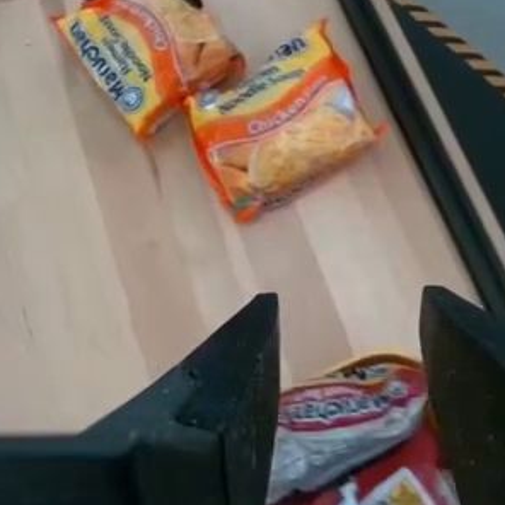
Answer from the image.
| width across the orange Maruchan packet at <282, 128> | 8.8 centimeters |
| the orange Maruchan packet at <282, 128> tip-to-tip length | 12.6 centimeters |
